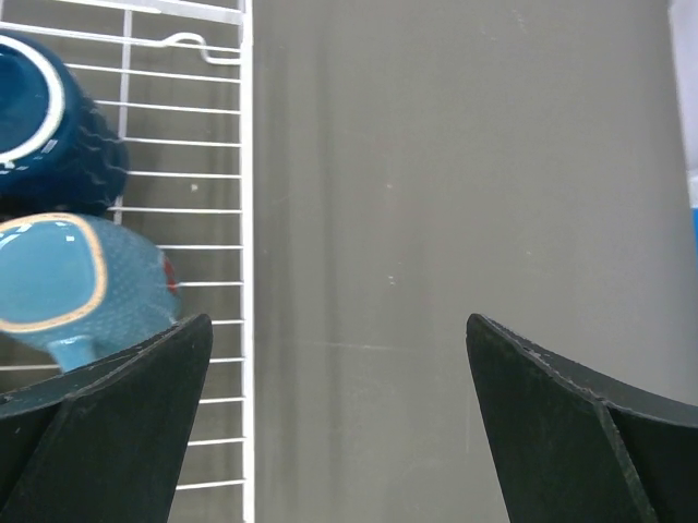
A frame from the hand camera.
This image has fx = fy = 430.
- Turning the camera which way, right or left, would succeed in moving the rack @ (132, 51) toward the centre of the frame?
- Left.
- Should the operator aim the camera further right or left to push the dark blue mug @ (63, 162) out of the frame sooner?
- Right.
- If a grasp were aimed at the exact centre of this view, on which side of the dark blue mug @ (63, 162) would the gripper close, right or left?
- Right.
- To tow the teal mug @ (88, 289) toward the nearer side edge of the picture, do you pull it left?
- Yes.
